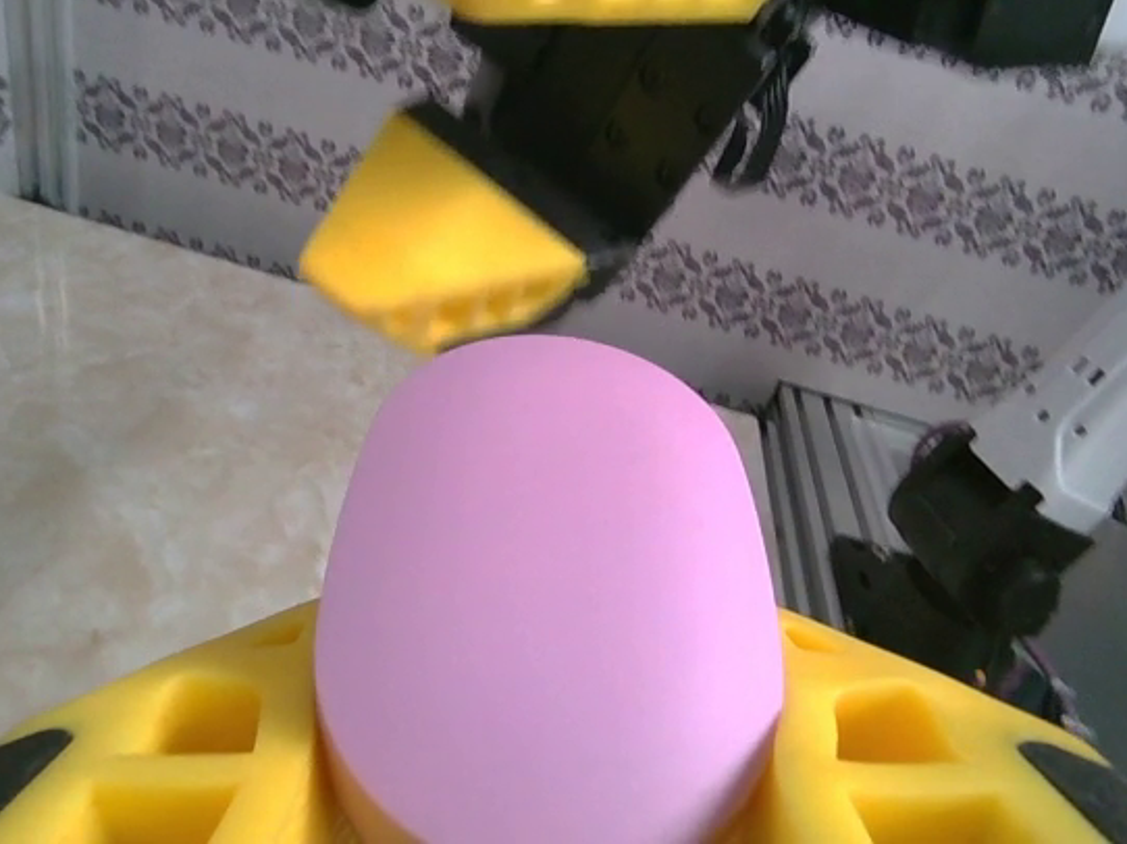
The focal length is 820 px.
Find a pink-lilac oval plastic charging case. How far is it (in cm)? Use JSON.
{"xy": [552, 666], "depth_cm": 6.3}
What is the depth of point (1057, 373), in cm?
40.7
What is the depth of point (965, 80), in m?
0.625
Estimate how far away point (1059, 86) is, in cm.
61.8
